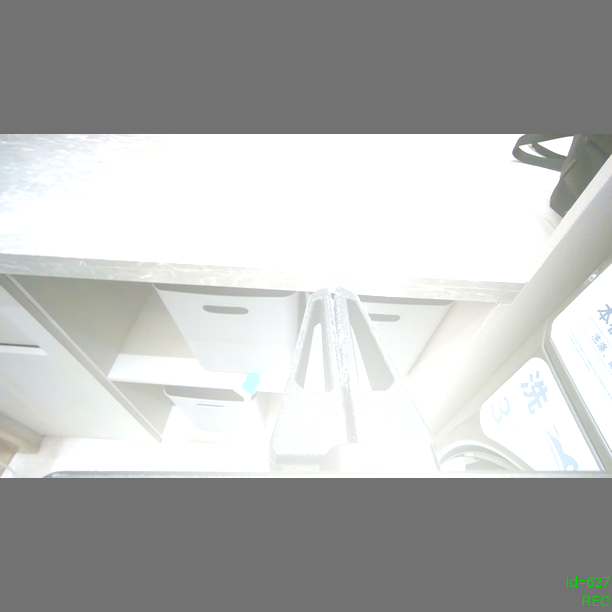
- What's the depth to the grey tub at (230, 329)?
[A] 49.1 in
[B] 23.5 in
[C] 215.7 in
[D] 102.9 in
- B
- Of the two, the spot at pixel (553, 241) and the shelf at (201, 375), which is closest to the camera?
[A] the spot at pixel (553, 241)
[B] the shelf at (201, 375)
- A
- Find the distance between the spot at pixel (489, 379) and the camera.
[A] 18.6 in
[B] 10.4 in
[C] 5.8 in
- A
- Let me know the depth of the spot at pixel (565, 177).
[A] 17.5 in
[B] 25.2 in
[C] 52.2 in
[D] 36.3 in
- A
